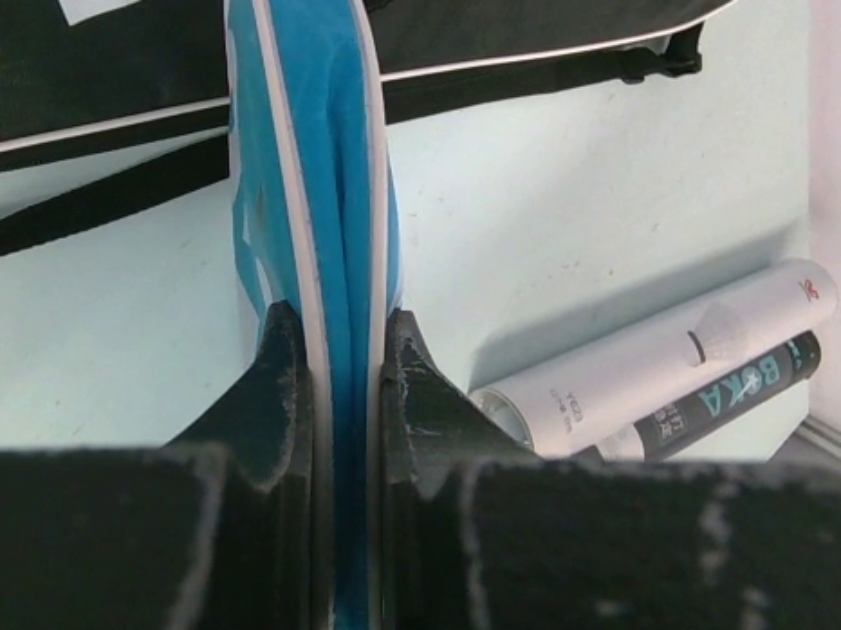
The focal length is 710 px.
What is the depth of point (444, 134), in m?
0.38
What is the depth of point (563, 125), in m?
0.43
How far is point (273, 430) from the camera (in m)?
0.09
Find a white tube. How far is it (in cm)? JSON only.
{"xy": [567, 401], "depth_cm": 46.4}
